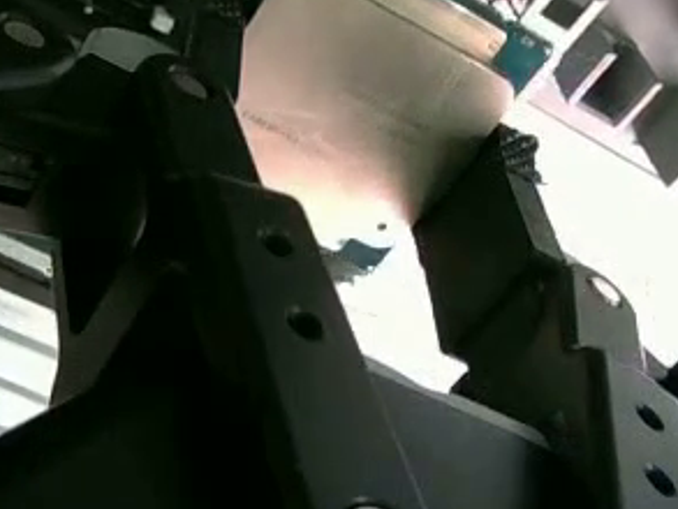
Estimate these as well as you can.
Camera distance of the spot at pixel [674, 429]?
98 millimetres
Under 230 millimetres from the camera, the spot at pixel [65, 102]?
yes
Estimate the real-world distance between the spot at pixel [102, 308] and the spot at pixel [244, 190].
20 millimetres
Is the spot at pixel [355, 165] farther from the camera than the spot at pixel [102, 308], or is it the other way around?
the spot at pixel [355, 165]
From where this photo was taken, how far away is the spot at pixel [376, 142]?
147 millimetres
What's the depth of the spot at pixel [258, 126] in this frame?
141 millimetres
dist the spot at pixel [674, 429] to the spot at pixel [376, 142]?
67 millimetres
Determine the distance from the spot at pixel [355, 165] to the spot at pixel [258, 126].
18 millimetres
